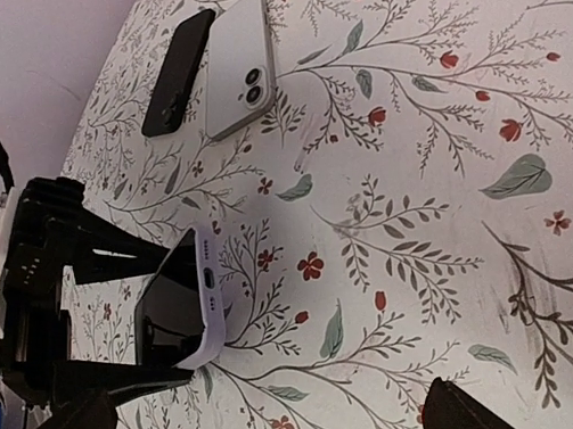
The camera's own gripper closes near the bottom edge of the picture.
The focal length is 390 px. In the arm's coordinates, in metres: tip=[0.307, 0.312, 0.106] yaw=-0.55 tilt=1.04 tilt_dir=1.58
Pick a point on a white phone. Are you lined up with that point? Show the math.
White phone: at (242, 79)
Going straight down, the gripper lands at: (411, 381)
Gap right in the image ≈ -0.097 m
Gap up in the image ≈ 0.223 m
Image right, in the arm's axes = (cos(yaw), sin(yaw)) = (cos(-0.55), sin(-0.55)) = (0.853, -0.523)
Image up, in the arm's axes = (-sin(yaw), cos(yaw)) = (0.523, 0.853)
Move = gap right · image right + gap up · image up = -0.097 · (0.853, -0.523) + 0.223 · (0.523, 0.853) = (0.034, 0.241) m
Target = tip + move = (0.307, 0.312) + (0.034, 0.241) = (0.341, 0.553) m
Distance to move = √(0.034² + 0.241²) = 0.243 m
Lined up (within 0.02 m)? 0.243 ≥ 0.02, so no
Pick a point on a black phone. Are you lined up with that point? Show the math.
Black phone: at (173, 88)
Going straight down, the gripper lands at: (411, 381)
Gap right in the image ≈ -0.194 m
Gap up in the image ≈ 0.273 m
Image right, in the arm's axes = (cos(yaw), sin(yaw)) = (cos(-0.55), sin(-0.55)) = (0.853, -0.523)
Image up, in the arm's axes = (-sin(yaw), cos(yaw)) = (0.523, 0.853)
Move = gap right · image right + gap up · image up = -0.194 · (0.853, -0.523) + 0.273 · (0.523, 0.853) = (-0.023, 0.334) m
Target = tip + move = (0.307, 0.312) + (-0.023, 0.334) = (0.284, 0.646) m
Distance to move = √((-0.023)² + 0.334²) = 0.335 m
Lined up (within 0.02 m)? 0.335 ≥ 0.02, so no
